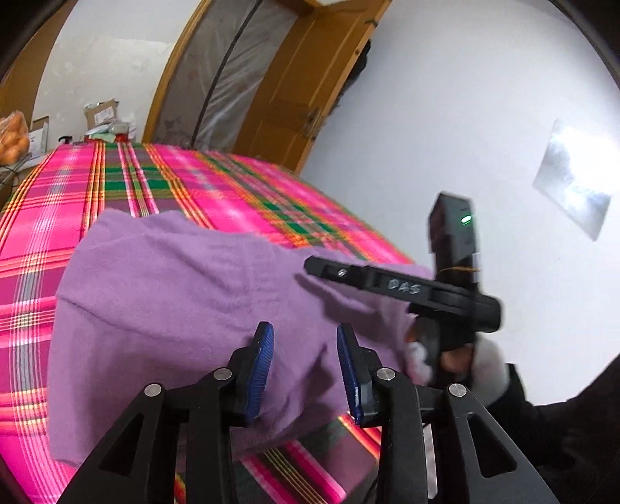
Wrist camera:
the purple garment at column 167, row 295 or the spot at pixel column 247, row 147 in front ... The purple garment at column 167, row 295
closer to camera (the spot at pixel column 466, row 260 vs the spot at pixel column 359, row 154) ... The spot at pixel column 466, row 260
the purple garment at column 167, row 295 to the spot at pixel column 148, row 157 straight line ... 457 mm
the spot at pixel column 148, row 157 camera distance ... 399 mm
measured distance the spot at pixel column 174, row 271 to the spot at pixel column 466, row 260 ... 217 mm
farther-by the spot at pixel column 366, row 110 vs the spot at pixel column 160, row 301 ... 1018 mm
